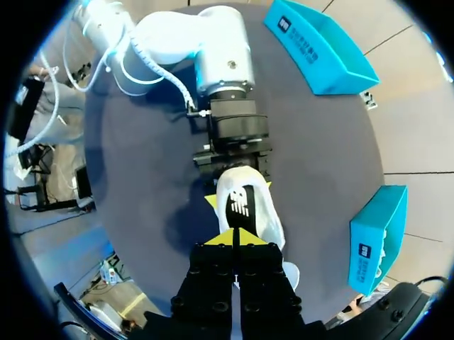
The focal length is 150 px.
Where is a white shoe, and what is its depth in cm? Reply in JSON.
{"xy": [254, 212], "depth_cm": 26.3}
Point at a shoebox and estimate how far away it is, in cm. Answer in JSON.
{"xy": [335, 67], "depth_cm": 23.1}
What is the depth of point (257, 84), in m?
0.313
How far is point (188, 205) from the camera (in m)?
0.277
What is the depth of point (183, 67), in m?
0.278
